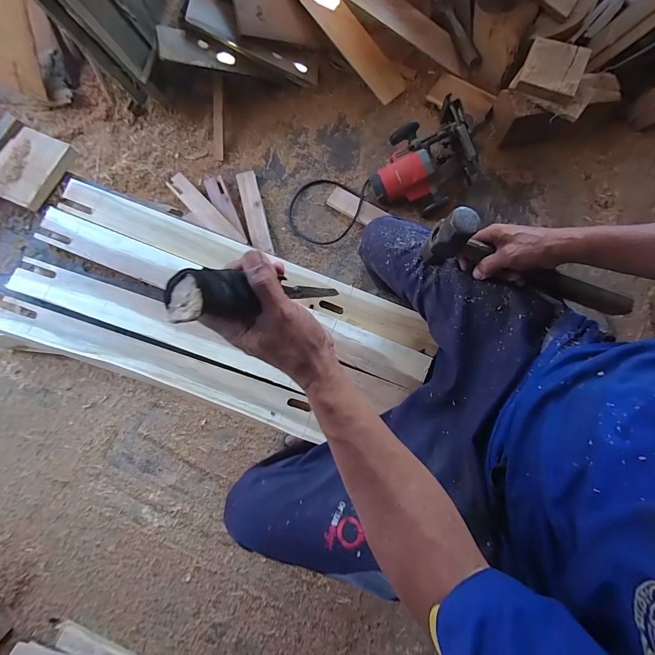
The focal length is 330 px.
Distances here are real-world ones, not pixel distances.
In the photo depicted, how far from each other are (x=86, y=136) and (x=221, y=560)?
1.484 metres

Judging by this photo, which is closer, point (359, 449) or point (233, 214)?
point (359, 449)

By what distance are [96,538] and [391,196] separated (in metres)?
1.354

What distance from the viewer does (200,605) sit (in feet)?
3.347

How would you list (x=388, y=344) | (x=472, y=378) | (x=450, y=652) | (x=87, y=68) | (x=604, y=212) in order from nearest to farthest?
(x=450, y=652) → (x=472, y=378) → (x=388, y=344) → (x=604, y=212) → (x=87, y=68)

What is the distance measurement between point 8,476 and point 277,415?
3.624 ft

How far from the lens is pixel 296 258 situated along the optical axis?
43.37 inches

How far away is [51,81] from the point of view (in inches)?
46.50

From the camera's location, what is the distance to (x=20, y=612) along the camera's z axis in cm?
107.0

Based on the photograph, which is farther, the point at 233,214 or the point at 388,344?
the point at 233,214

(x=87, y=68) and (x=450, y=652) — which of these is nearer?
(x=450, y=652)

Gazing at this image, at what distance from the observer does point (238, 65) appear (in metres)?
1.059

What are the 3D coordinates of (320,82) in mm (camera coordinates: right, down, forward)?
(-21, -891, 1158)

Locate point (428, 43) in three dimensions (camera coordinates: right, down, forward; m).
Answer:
(0.354, -0.980, 1.062)

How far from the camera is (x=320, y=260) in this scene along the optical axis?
1.096m

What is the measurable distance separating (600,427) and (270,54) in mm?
1357

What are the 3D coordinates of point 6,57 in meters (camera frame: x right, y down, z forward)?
(-1.073, -0.916, 1.150)

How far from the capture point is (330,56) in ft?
3.718

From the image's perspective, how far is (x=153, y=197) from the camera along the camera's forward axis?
119.6 cm

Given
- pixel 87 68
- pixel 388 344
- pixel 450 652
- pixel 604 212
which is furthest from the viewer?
pixel 87 68

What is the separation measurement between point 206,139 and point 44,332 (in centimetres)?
91.1

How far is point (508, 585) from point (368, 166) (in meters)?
1.164

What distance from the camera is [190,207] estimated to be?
111.7cm
